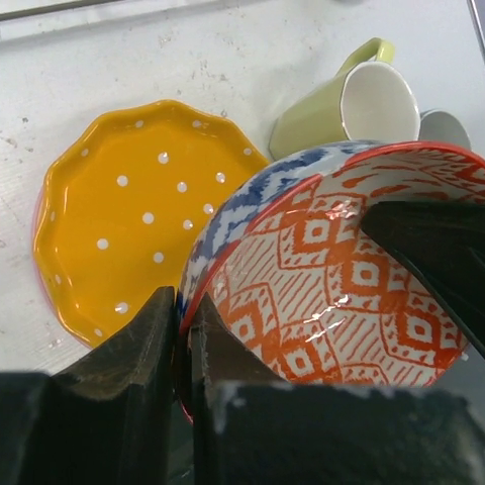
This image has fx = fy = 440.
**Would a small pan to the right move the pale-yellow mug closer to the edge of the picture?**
no

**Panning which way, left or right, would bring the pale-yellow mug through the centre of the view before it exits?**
right

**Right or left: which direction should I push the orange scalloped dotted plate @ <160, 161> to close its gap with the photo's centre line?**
right

